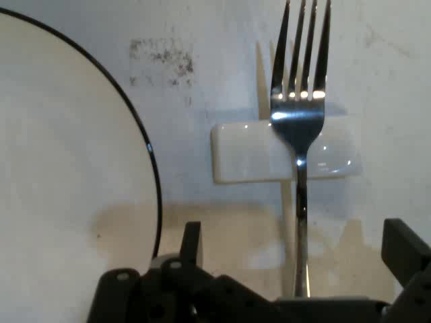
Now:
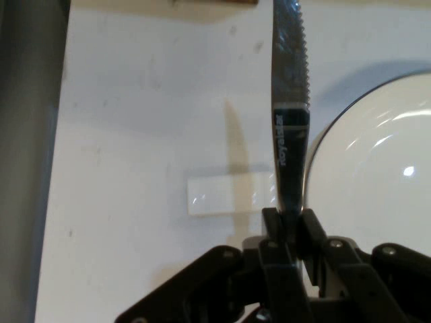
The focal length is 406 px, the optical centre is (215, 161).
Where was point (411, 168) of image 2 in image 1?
out of view
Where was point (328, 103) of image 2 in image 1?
out of view
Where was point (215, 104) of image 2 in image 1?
out of view
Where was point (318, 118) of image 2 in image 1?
out of view
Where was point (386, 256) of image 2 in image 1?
on the gripper
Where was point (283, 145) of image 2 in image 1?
moved
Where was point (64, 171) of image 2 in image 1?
out of view
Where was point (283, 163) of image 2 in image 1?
moved
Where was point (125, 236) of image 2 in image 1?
out of view
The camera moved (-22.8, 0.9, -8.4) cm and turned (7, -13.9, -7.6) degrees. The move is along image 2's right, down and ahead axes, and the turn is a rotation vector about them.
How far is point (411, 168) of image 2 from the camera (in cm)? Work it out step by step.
In image 1: out of view, so can't triangulate
Depth ≈ 31.7 cm
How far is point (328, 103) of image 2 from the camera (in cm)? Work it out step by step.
In image 1: out of view, so can't triangulate
Depth ≈ 33.7 cm
